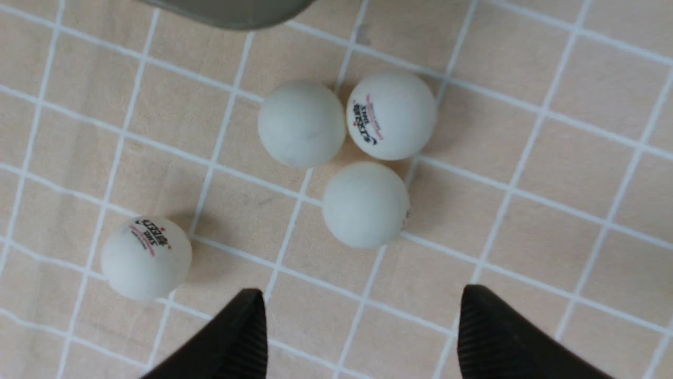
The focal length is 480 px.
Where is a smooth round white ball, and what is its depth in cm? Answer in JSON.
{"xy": [300, 120], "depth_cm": 19.9}
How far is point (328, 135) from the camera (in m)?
0.203
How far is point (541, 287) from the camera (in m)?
0.237
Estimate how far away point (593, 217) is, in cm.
23.1
